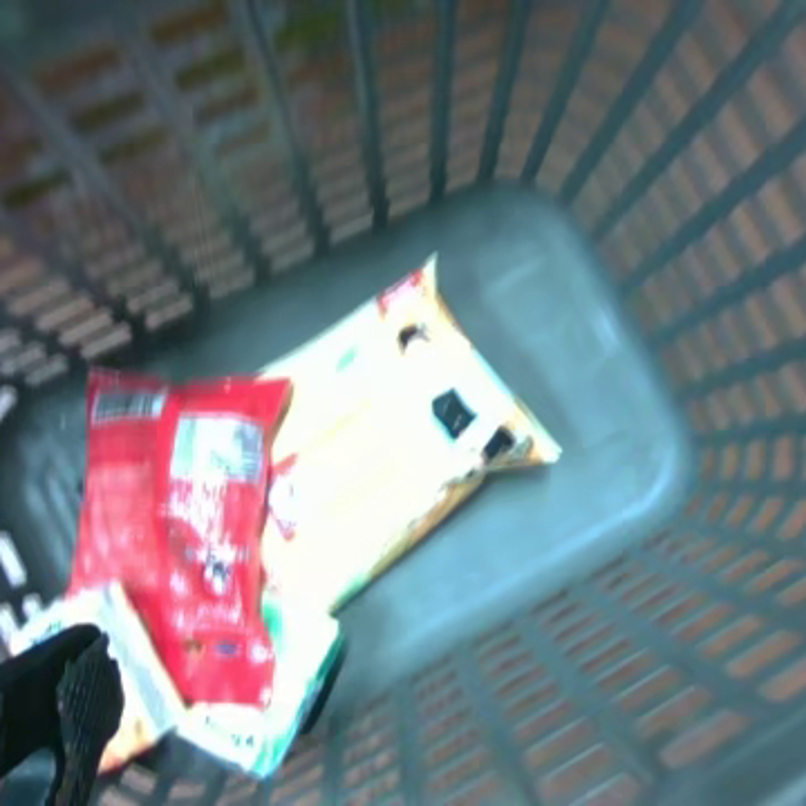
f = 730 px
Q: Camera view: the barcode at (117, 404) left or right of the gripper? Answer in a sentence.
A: To line up with the barcode at (117, 404), the gripper must shift left.
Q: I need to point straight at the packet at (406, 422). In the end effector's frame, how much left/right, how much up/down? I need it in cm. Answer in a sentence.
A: It's 3.9 cm left and 10.3 cm down in the gripper's frame.
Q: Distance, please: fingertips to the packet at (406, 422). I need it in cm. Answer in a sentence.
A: The gap between the jaw tips and the packet at (406, 422) is about 28.8 cm.
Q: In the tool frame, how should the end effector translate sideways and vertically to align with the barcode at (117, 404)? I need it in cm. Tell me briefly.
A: Shift 18.6 cm left and 9.1 cm down.
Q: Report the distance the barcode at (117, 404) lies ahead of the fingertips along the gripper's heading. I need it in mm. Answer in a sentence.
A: In the pointing direction, the distance still to close between the jaws and the barcode at (117, 404) is 263 mm.
